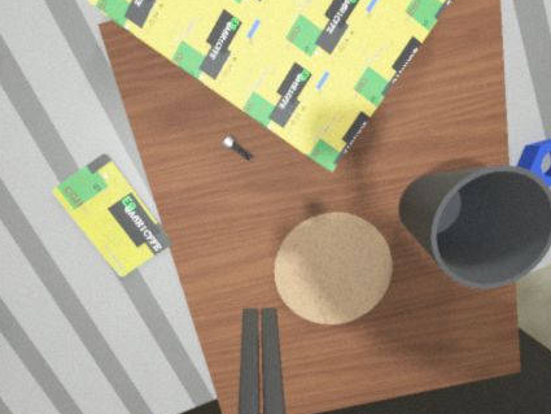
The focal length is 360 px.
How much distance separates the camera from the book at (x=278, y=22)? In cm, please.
24.9 centimetres

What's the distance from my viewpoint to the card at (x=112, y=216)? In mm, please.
286 millimetres

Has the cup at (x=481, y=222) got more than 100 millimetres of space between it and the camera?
yes

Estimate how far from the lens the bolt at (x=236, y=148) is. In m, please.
0.275 metres

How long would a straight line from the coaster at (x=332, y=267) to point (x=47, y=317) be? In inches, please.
9.8 inches

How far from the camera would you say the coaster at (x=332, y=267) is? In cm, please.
29.4 centimetres

